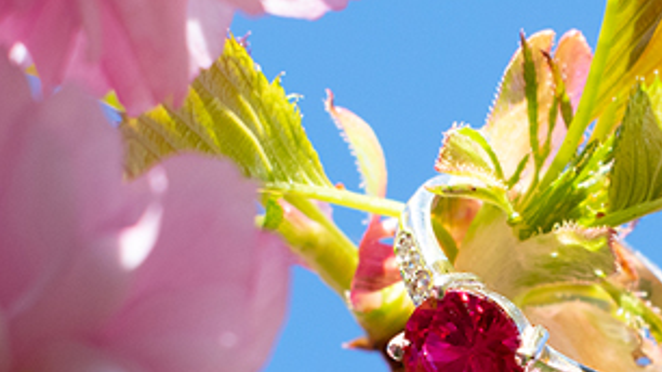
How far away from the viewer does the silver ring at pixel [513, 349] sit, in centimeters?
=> 12.3 centimeters
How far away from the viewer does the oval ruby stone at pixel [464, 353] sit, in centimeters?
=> 12.2 centimeters
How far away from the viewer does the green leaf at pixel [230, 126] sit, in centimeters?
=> 12.6 centimeters
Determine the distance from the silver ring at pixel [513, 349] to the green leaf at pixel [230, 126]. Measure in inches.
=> 0.9 inches
